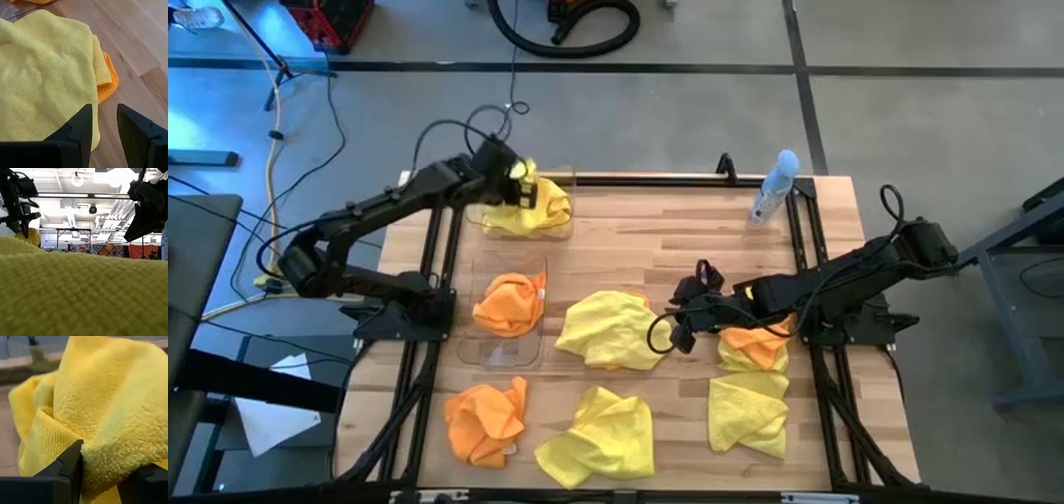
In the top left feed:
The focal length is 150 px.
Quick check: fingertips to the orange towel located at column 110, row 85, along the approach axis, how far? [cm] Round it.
10 centimeters
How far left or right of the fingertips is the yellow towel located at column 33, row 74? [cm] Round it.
Left by 8 centimeters
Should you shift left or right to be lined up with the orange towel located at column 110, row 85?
Right
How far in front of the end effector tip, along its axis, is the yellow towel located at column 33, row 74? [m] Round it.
0.08 meters
